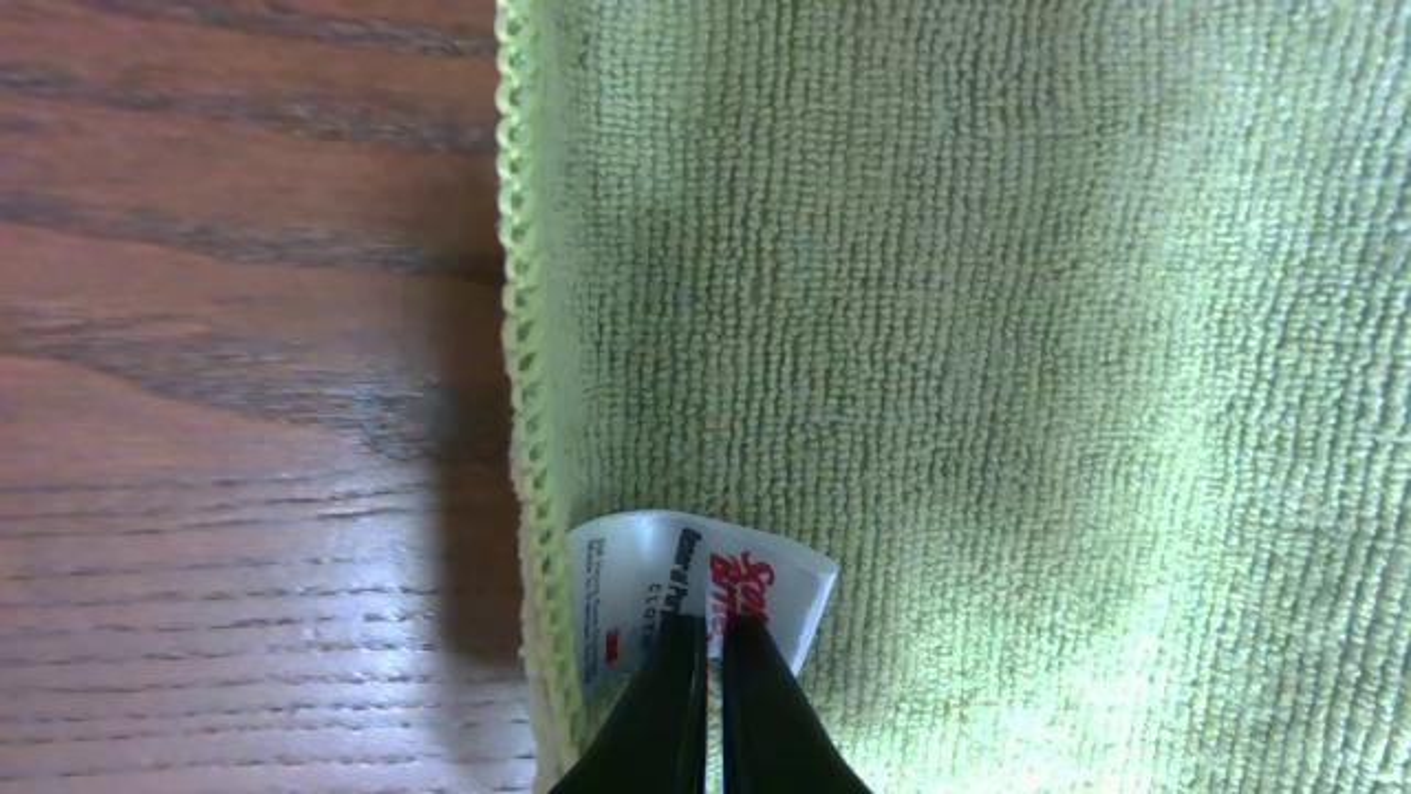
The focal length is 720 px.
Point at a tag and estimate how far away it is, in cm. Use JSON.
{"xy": [664, 561], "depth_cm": 8.9}
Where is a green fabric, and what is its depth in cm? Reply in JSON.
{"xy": [957, 298], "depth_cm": 8.8}
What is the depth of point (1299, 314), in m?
0.092
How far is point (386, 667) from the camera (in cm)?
9.2
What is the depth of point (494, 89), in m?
0.080
